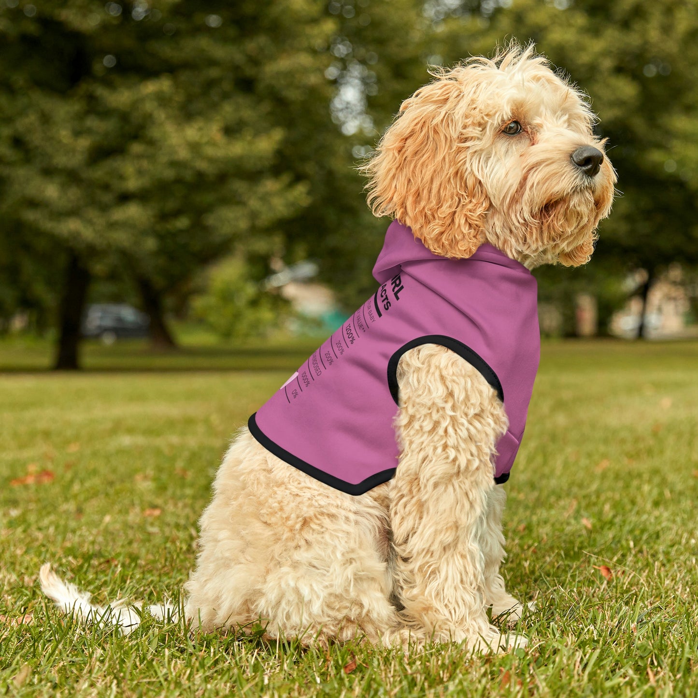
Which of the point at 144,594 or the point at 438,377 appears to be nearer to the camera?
the point at 438,377

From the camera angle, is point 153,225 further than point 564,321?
No

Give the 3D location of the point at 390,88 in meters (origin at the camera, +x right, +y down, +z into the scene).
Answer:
(1.19, -7.44, 21.06)

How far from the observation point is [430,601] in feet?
9.07

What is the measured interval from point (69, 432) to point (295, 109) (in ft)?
41.4

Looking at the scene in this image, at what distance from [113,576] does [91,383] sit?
38.6 feet

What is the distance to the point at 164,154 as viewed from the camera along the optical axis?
15594 millimetres

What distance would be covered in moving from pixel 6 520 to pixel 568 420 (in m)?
6.70

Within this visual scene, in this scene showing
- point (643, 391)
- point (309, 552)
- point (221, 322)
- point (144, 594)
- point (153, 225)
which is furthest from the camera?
point (221, 322)

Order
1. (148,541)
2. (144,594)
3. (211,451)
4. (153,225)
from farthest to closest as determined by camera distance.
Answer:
(153,225), (211,451), (148,541), (144,594)

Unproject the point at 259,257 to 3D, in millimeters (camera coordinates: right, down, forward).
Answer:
(-2757, -2816, 22625)

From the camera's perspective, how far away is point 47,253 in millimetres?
20750

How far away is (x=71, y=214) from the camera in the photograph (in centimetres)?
1627

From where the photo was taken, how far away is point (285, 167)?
2003 centimetres

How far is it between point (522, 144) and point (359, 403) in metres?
1.20

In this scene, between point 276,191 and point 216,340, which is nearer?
point 276,191

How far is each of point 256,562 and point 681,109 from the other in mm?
24900

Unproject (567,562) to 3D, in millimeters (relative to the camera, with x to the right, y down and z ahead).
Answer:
(1163, 1139, 3926)

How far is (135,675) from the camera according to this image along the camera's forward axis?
2590 mm

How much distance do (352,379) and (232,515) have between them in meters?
0.70

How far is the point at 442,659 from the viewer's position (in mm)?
2594

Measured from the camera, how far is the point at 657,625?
2975mm

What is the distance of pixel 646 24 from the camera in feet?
73.2
